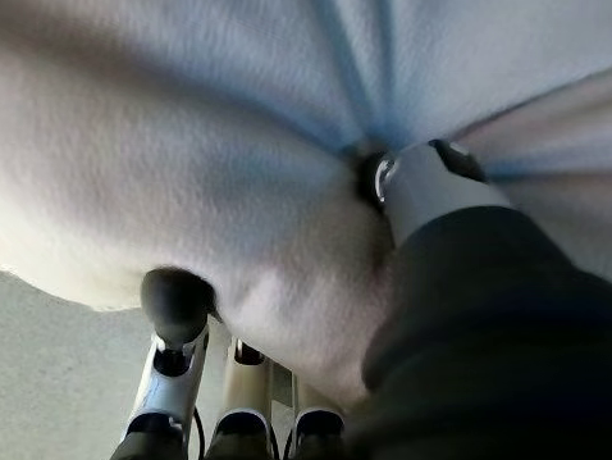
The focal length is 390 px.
The photo places the point at x=297, y=147 at a depth of 9.0 cm.
Along the camera's viewing axis, the cloth at x=196, y=104 is 8.3 cm out.
By my estimate, the point at x=128, y=76 is 8.0 cm from the camera.
A string stretched from the cloth at x=196, y=104 to the point at x=297, y=147 would measure 2.4 cm.
Relative to the camera, the point at x=370, y=35 sits at a depth of 8.6 cm.
